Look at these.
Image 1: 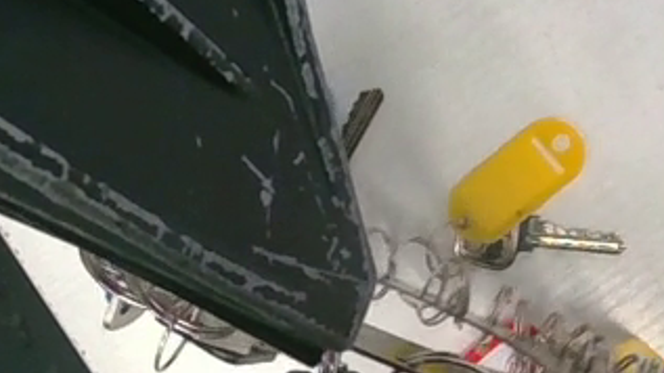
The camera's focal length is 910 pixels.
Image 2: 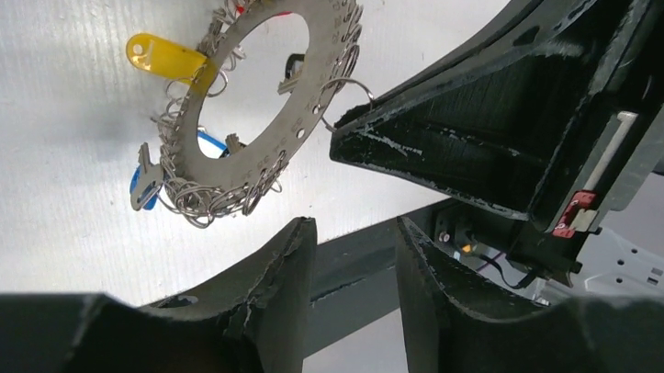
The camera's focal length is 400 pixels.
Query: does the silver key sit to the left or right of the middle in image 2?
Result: left
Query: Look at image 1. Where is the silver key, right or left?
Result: right
